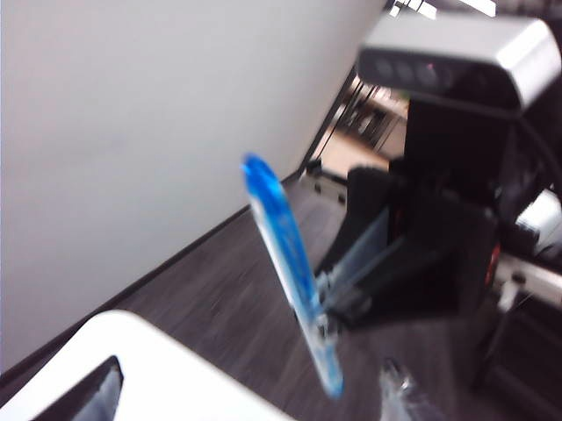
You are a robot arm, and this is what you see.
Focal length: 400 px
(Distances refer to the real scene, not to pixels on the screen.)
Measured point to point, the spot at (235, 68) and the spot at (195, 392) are 811 mm apart.
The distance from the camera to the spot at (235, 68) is 1067 mm.
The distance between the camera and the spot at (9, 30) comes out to 555 mm.
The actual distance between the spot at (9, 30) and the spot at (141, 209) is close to 617 mm.
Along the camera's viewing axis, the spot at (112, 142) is 863 mm out.
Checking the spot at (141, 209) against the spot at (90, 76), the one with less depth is the spot at (90, 76).
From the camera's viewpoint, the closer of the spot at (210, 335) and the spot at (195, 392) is the spot at (195, 392).
